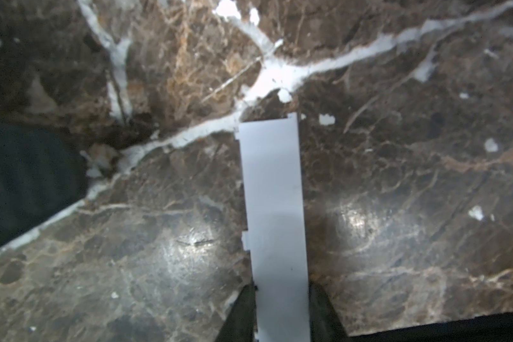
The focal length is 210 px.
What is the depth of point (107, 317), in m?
0.104
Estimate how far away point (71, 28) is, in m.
0.090
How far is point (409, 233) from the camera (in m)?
0.093
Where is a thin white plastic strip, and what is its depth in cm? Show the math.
Position in the image: (274, 239)
Edge pixels: (245, 235), (304, 231)
Span in the image = √((304 − 245)² + (235 − 231)²) = 59 px
True span ≈ 2.6 cm
Depth = focal length × true span ÷ span in the image = 210 × 2.6 ÷ 59 = 9.3 cm
